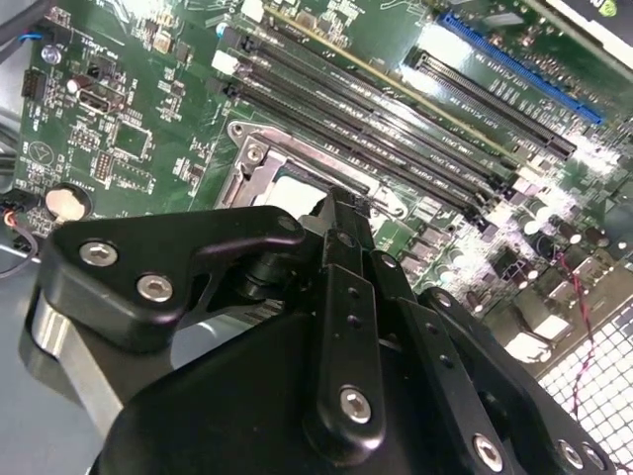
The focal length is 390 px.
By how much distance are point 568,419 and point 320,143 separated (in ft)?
0.480

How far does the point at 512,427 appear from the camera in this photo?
0.088 meters

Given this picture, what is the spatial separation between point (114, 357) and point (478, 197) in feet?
0.604

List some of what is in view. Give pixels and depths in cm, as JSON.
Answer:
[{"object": "cpu", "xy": [292, 189], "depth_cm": 19.8}]

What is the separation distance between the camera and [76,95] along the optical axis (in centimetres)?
17.1

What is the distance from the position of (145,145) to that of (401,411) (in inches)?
6.93

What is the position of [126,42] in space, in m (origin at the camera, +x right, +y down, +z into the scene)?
(-0.083, -0.086, 0.172)

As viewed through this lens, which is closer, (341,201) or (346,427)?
(346,427)

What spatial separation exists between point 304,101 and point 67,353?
146 millimetres

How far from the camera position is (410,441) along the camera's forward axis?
0.069 metres

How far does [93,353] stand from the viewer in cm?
6.4

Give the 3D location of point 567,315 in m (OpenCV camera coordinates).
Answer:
(0.143, 0.045, 0.220)

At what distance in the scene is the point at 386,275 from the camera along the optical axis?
116 mm

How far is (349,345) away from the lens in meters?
0.075

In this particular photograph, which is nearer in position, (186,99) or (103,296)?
(103,296)

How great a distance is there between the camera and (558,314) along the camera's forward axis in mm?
216

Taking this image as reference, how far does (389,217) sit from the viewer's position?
212 millimetres

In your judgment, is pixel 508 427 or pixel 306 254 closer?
pixel 508 427
